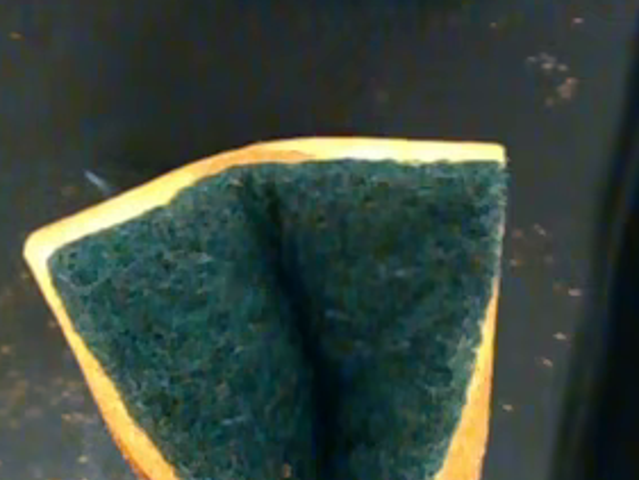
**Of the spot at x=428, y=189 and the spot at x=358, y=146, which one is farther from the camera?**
My answer is the spot at x=358, y=146.

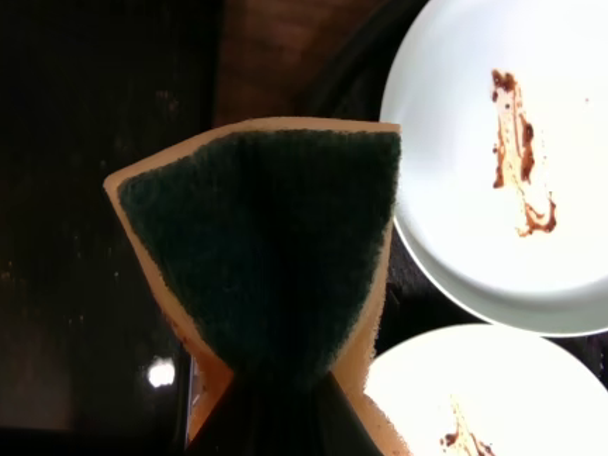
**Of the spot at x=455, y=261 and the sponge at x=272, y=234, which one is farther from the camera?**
My answer is the spot at x=455, y=261.

